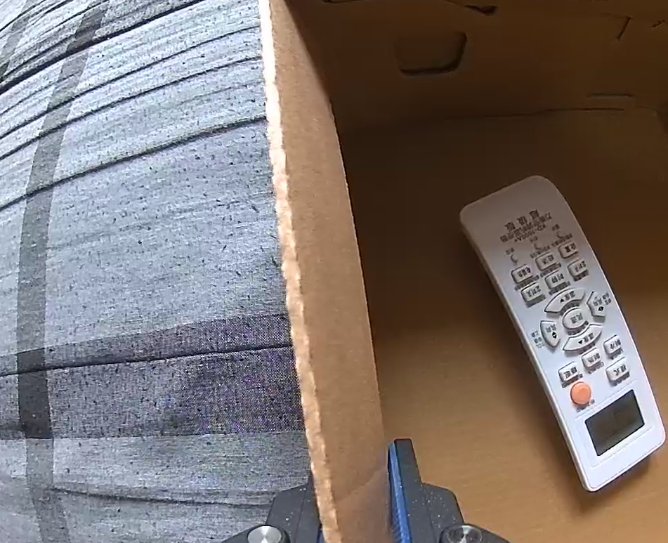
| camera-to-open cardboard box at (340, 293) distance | 3.8 in |
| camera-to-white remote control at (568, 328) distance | 6.0 in |
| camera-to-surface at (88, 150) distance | 9.5 in |
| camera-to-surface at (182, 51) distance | 9.9 in |
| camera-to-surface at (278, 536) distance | 2.7 in |
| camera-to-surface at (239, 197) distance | 8.4 in |
